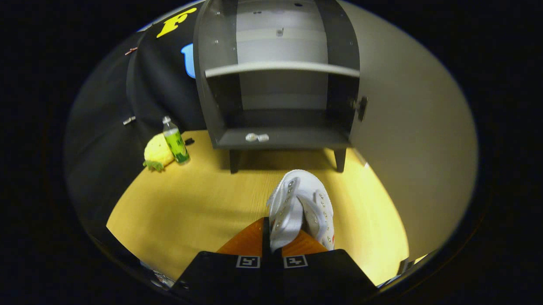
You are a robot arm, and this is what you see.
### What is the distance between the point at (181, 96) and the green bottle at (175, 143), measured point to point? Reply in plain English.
Just about 356 millimeters.

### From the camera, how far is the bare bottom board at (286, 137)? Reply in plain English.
It's about 338 millimeters away.

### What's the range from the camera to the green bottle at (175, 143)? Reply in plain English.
About 412 millimeters from the camera.

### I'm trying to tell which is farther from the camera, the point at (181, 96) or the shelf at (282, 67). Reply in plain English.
The point at (181, 96) lies farther out.

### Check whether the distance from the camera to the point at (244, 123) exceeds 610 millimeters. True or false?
false

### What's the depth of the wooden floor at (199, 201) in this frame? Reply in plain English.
313 millimeters or so.

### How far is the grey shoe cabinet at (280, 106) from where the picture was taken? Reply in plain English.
534 millimeters.

